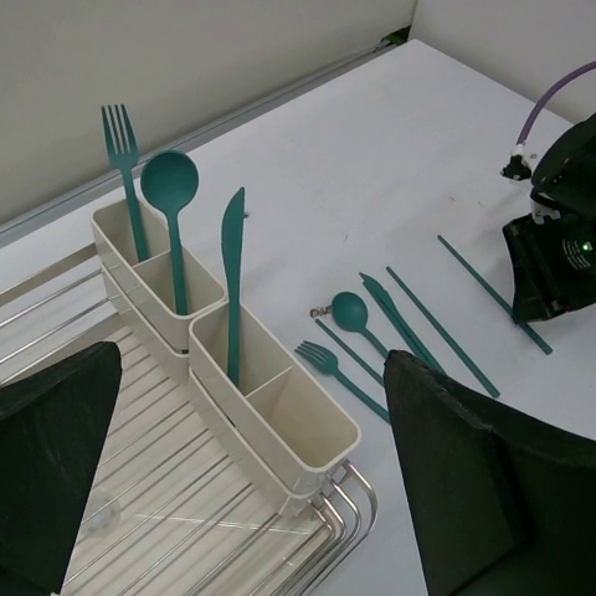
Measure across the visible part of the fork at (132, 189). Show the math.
Actual size ≈ 11.3 cm
Edges: (111, 105), (147, 249)
Size in the image = √((147 - 111)² + (249 - 105)²) = 148 px
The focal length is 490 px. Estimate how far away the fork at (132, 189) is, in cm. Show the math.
Distance = focal length × actual size / size in the image = 490 × 11.3 / 148 = 37.4 cm
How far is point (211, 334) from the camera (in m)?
0.346
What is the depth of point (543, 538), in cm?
6.3
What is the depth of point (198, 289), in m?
0.373
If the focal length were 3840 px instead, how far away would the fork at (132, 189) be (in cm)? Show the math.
Distance = focal length × actual size / size in the image = 3840 × 11.3 / 148 = 293.2 cm
